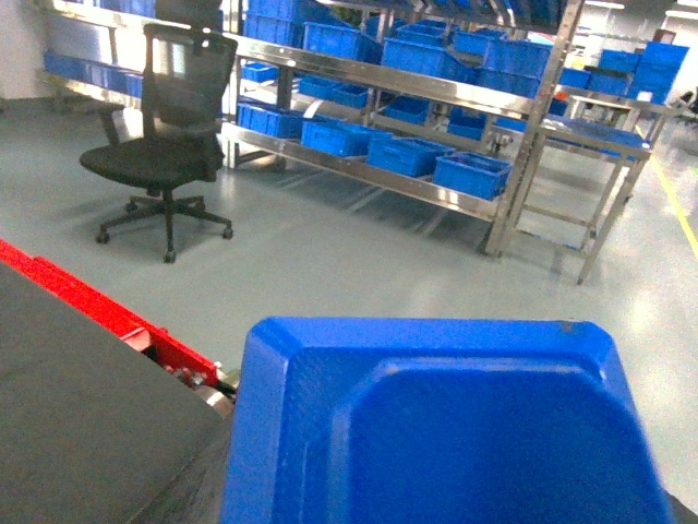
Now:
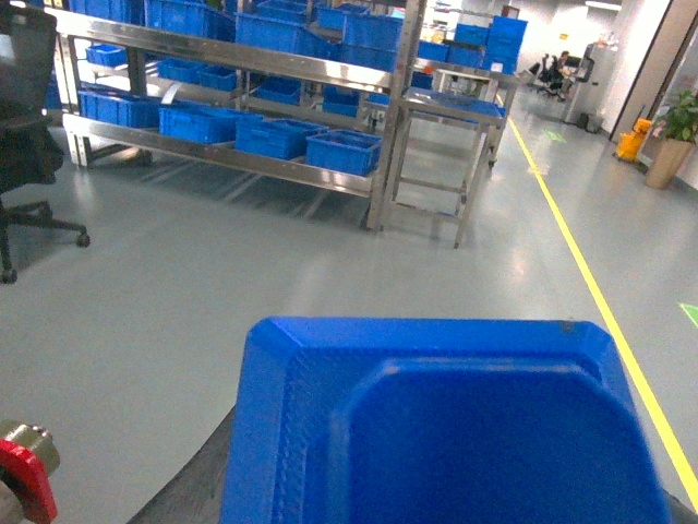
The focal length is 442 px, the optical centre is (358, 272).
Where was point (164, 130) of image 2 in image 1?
[304, 141]
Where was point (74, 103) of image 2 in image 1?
[233, 113]
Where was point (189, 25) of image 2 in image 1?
[341, 49]
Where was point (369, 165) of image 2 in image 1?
[495, 189]
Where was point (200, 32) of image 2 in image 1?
[350, 55]
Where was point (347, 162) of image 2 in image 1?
[474, 184]
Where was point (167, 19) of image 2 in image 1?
[323, 43]
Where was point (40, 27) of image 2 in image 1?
[220, 49]
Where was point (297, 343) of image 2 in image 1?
on the gripper
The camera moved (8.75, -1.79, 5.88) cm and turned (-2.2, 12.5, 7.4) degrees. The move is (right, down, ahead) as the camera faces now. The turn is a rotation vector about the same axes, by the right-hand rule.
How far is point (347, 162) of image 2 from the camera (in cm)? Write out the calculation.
In image 1: (474, 184)
Lens distortion: small
Corrected for the turn = (474, 184) rotated by (2.2, -12.5, -7.4) degrees = (363, 161)
Disparity in x = 363 - 347 = 16 px
Pixels from centre = 363 - 358 = 5 px
Depth = (focal length * move right - pixels from centre * move ahead) / disparity = (442 * 8.75 - 5 * 5.88) / 16 = (3867.5 - 29.4) / 16 = 3838.1 / 16 = 239.9 cm
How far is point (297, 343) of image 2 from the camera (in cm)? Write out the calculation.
In image 1: it moves with the camera, so can't triangulate
Estimated depth: about 7.1 cm
